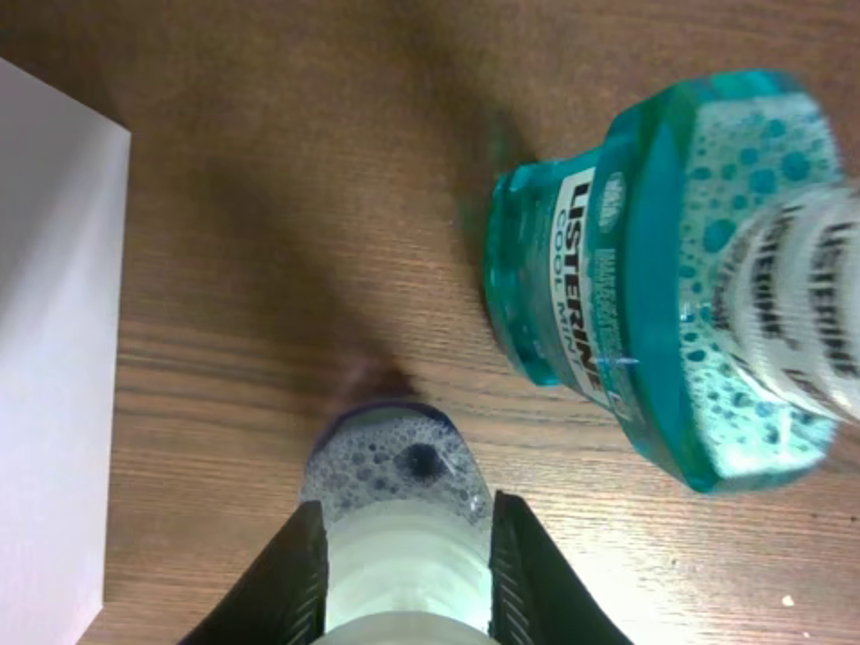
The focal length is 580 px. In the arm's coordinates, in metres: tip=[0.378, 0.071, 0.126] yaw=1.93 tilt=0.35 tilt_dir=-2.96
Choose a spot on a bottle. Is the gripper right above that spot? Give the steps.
Bottle: pixel (649, 257)
Where the gripper would land: (367, 381)
Error right in the image ≈ 0.046 m
Error up in the image ≈ 0.046 m
Image right, in the arm's axes = (cos(yaw), sin(yaw)) = (cos(1.93), sin(1.93)) = (-0.352, 0.936)
Image up, in the arm's axes = (-sin(yaw), cos(yaw)) = (-0.936, -0.352)
Move = error right * image right + error up * image up = 0.046 * (-0.352, 0.936) + 0.046 * (-0.936, -0.352) = (-0.059, 0.027) m
Goal = tip + move = (0.378, 0.071) + (-0.059, 0.027) = (0.319, 0.098) m
Length of the move = sqrt((-0.059)^2 + 0.027^2) = 0.065 m
Lined up (within 0.02 m)? 0.065 >= 0.02, so no
